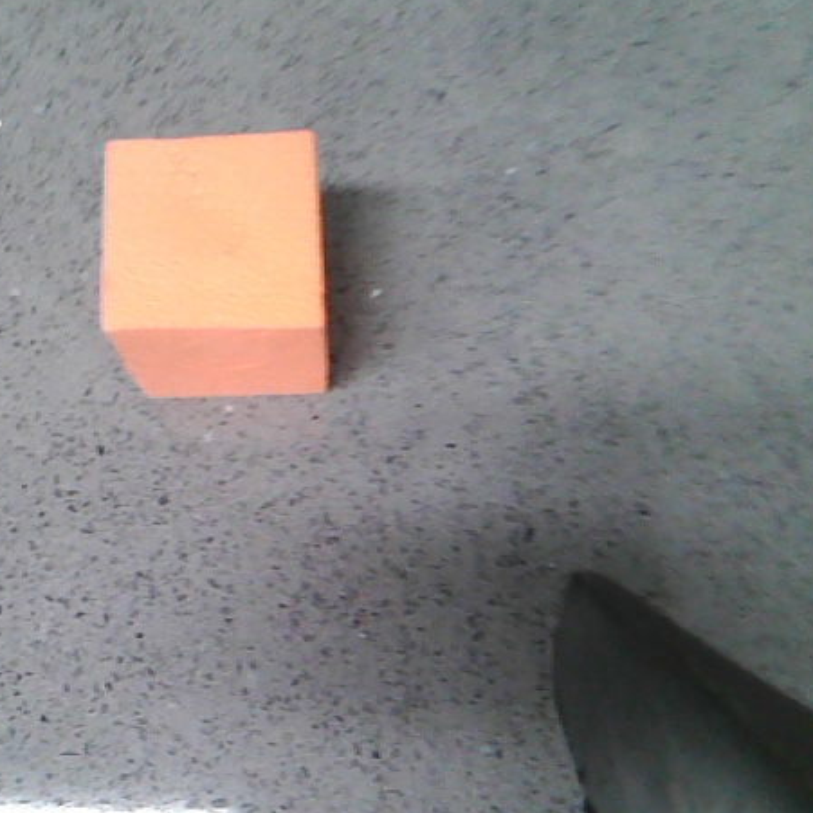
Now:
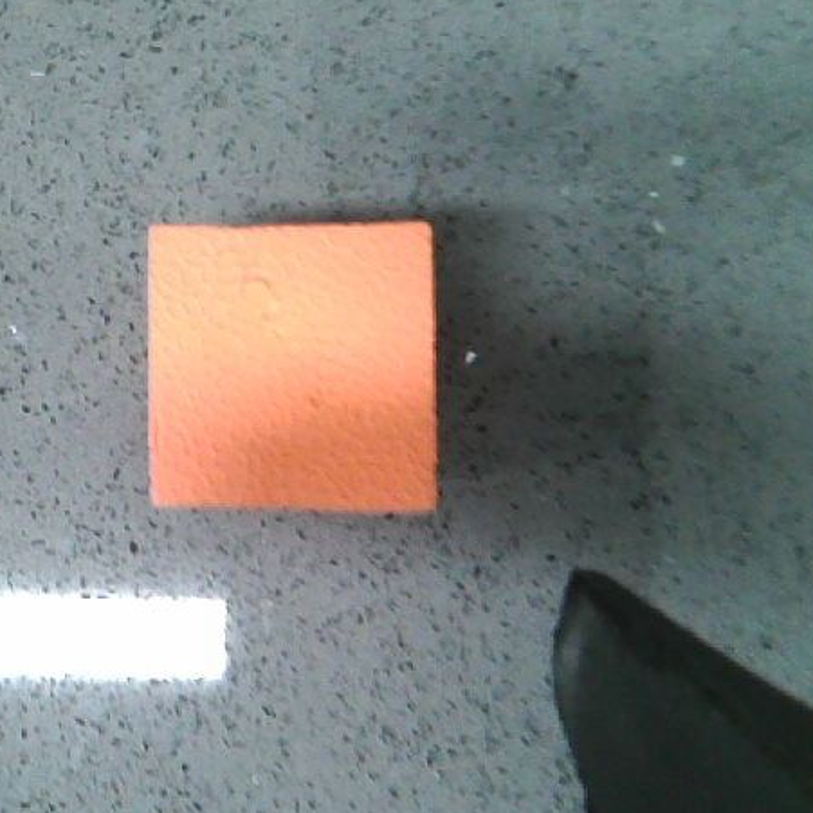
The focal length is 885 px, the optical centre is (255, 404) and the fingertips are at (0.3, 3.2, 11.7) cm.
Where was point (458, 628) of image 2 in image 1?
[376, 506]
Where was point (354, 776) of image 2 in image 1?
[289, 638]
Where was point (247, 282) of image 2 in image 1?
[178, 174]
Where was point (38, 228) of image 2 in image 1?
[34, 212]
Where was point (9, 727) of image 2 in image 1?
out of view
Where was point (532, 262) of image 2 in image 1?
[420, 221]
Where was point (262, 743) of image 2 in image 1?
[207, 612]
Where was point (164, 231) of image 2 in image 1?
[117, 144]
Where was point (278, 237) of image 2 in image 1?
[201, 143]
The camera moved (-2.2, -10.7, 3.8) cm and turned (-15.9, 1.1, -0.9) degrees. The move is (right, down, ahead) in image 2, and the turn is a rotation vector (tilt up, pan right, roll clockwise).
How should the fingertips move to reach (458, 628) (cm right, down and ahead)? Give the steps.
In image 1: (376, 506)
Lens distortion: small
With the camera's turn undone = (376, 506) rotated by (15.9, -1.1, 0.9) degrees = (360, 261)
Disparity in y = 261 − 628 = -367 px
Pixels from centre = 261 − 404 = -143 px
Depth = (focal length × move down − pixels from centre × move ahead) ÷ disparity = (885 × (-10.7) − (-143) × 3.8) ÷ (-367) = (-9469.5 − (-543.4)) ÷ (-367) = -8926.1 ÷ (-367) = 24.3 cm
Right of the camera = (x − centre x) × depth ÷ focal length = (458 − 255) × 24.3 ÷ 885 = 5.6 cm
Down from the camera = (y − centre y) × depth ÷ focal length = (628 − 404) × 24.3 ÷ 885 = 6.2 cm
From the fingertips = (right, down, depth) − fingertips = (5.6, 6.2, 24.3) − (0.3, 3.2, 11.7) = (5.3, 3.0, 12.6) cm
Is that point where the fingertips would close? no
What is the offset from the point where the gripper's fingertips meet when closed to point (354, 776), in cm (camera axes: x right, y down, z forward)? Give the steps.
In image 1: (289, 638)
Lens distortion: small
With the camera's turn undone = (289, 638) rotated by (15.9, -1.1, 0.9) degrees = (269, 387)
Disparity in y = 387 − 776 = -389 px
Pixels from centre = 387 − 404 = -17 px
Depth = (focal length × move down − pixels from centre × move ahead) ÷ disparity = (885 × (-10.7) − (-17) × 3.8) ÷ (-389) = (-9469.5 − (-64.6)) ÷ (-389) = -9404.9 ÷ (-389) = 24.2 cm
Right of the camera = (x − centre x) × depth ÷ focal length = (354 − 255) × 24.2 ÷ 885 = 2.7 cm
Down from the camera = (y − centre y) × depth ÷ focal length = (776 − 404) × 24.2 ÷ 885 = 10.2 cm
From the fingertips = (right, down, depth) − fingertips = (2.7, 10.2, 24.2) − (0.3, 3.2, 11.7) = (2.4, 7.0, 12.5) cm
Is that point where the fingertips would close? no
